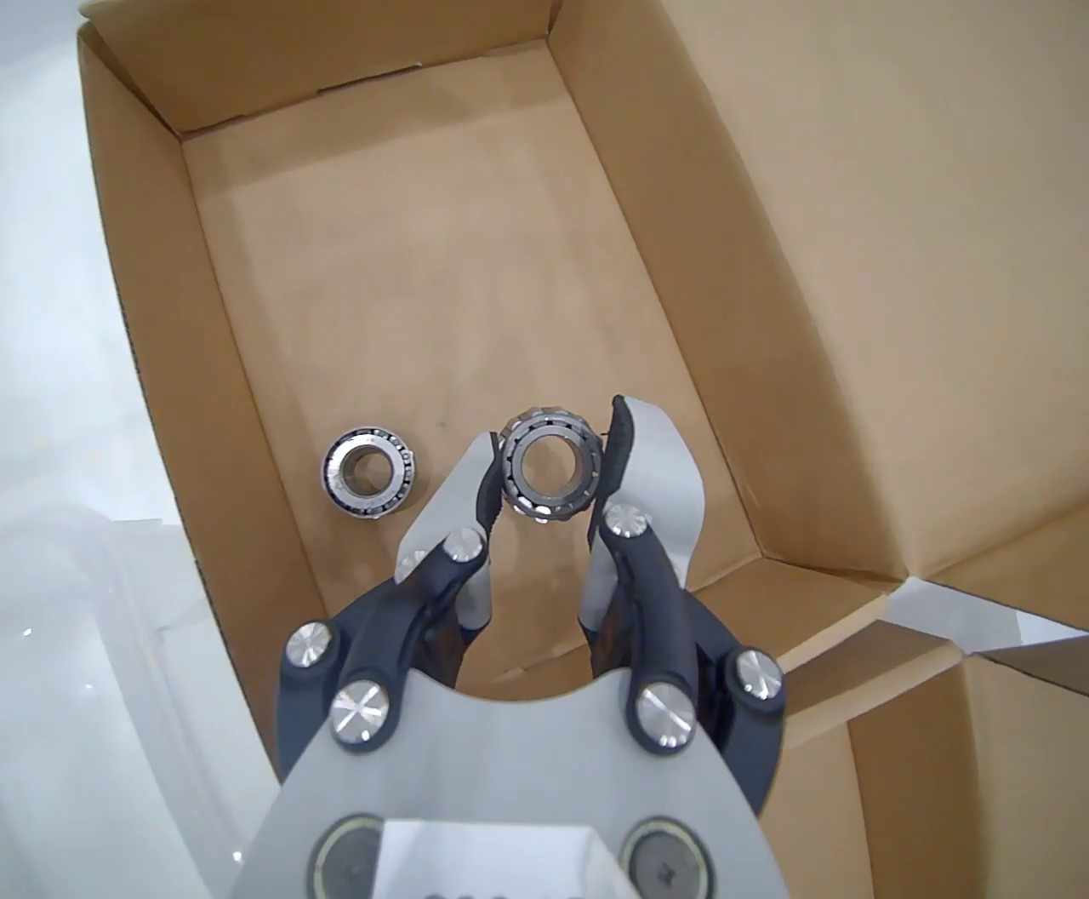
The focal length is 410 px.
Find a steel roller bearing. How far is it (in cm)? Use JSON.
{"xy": [550, 506], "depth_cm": 12.1}
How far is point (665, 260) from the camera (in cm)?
18.6
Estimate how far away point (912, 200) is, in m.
0.135
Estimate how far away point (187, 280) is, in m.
0.159
